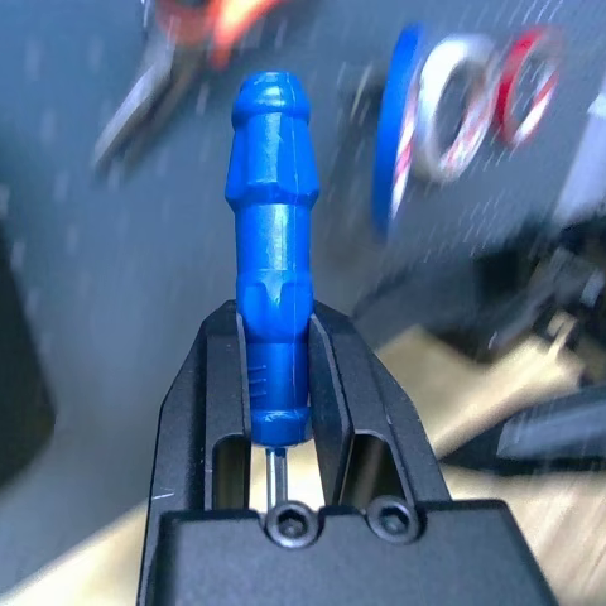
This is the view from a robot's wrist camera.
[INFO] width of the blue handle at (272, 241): 1.7 centimetres
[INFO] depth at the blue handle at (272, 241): 11.5 centimetres
